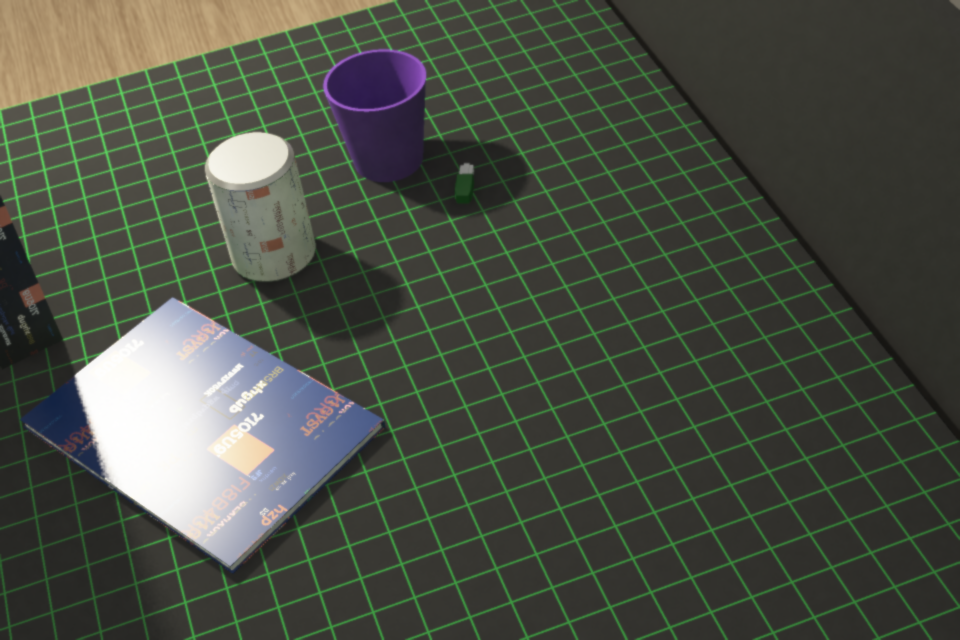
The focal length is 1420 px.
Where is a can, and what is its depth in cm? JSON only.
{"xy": [261, 206], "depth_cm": 115.8}
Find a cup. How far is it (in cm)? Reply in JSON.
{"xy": [384, 130], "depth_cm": 124.9}
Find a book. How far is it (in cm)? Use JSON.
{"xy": [204, 431], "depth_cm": 109.5}
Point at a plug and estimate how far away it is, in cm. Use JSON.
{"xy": [464, 184], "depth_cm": 127.1}
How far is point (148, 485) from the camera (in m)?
1.063
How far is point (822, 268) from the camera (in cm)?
120.3
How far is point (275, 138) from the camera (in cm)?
118.2
